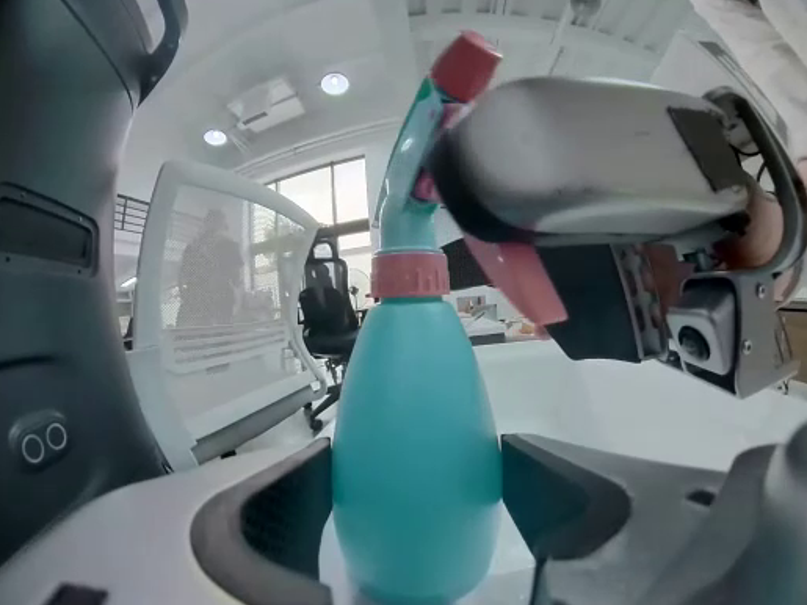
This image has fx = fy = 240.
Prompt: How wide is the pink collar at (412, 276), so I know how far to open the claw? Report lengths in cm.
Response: I'd estimate 1.9 centimetres.

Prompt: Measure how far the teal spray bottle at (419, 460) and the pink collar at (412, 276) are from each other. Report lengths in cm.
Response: Close to 7.2 centimetres.

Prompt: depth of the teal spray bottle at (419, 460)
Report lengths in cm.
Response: Close to 8.1 centimetres.

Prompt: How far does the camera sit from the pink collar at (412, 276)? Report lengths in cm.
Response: It's 9.5 centimetres away.

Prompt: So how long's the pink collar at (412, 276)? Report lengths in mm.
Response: Looks like 32 millimetres.

